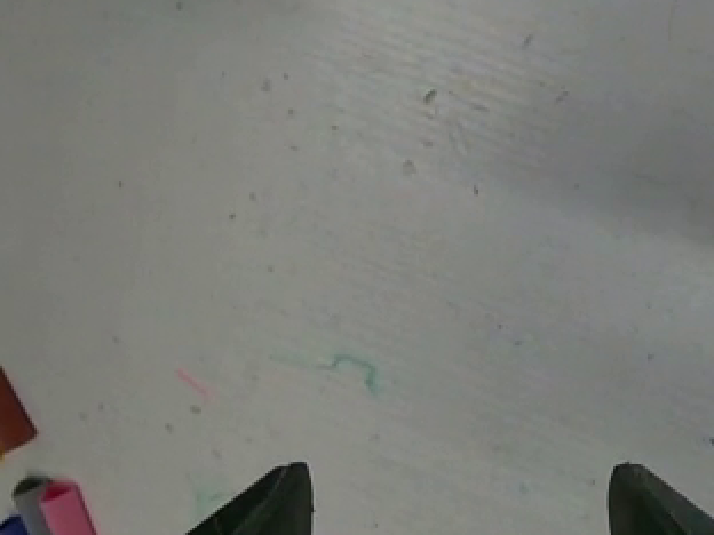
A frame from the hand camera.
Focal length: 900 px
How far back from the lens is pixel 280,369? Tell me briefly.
The distance between the lens and pixel 280,369 is 26.6 cm.
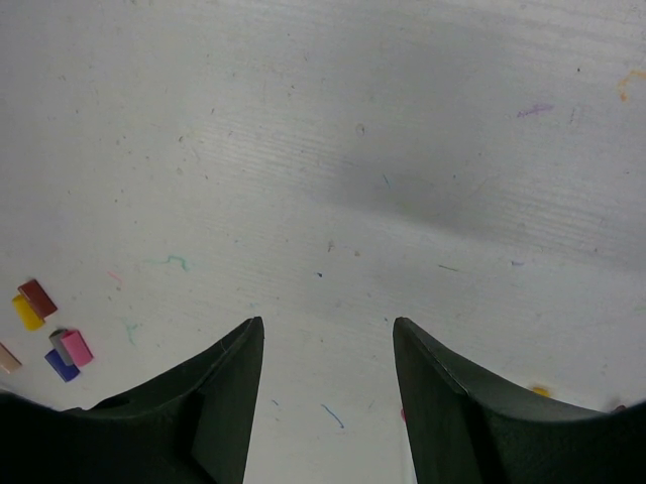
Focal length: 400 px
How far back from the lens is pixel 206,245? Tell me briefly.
The distance between the lens and pixel 206,245 is 24.6 cm.
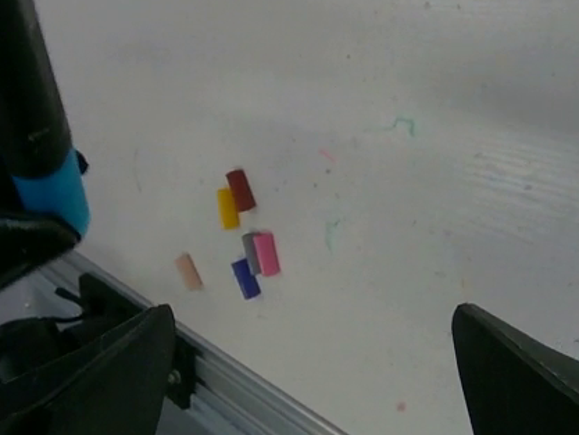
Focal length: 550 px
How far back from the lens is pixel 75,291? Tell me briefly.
The distance between the lens and pixel 75,291 is 66.5 cm.
